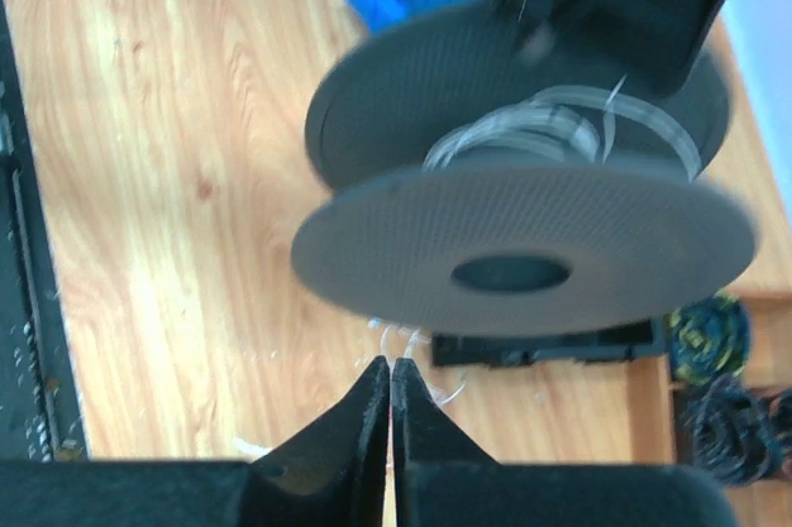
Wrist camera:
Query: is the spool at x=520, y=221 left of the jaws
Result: No
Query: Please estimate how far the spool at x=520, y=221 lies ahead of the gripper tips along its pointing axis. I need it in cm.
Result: 6.6 centimeters
